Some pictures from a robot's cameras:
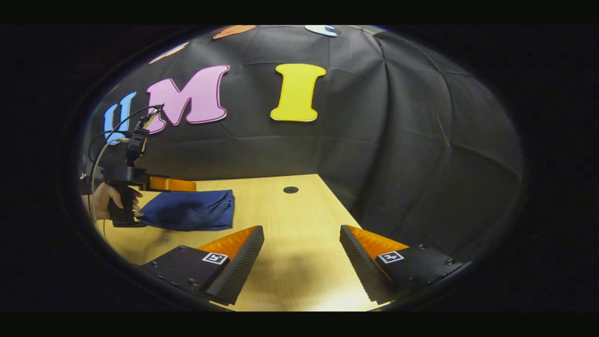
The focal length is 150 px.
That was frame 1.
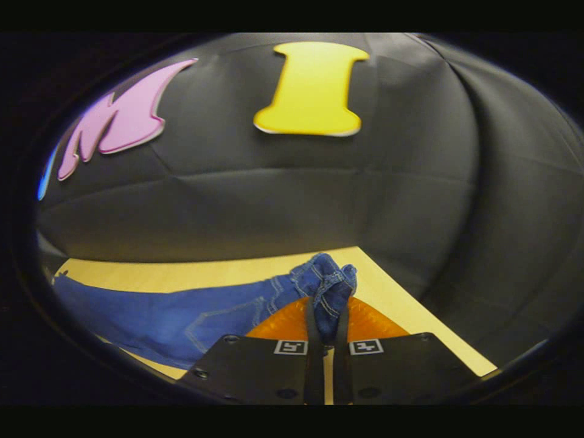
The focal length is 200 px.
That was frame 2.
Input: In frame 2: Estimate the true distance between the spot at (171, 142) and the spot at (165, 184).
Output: About 7.3 cm
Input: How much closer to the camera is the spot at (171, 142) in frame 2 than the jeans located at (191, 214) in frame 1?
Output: 11.6 cm
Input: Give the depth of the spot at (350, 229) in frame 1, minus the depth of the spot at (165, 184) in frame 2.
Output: -11.6 cm
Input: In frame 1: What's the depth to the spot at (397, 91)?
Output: About 41.5 cm
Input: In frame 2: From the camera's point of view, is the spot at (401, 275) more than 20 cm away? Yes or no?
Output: Yes
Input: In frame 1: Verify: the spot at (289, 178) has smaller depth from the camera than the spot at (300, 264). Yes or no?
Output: No
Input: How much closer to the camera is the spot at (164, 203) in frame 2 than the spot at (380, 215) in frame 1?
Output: 33.3 cm
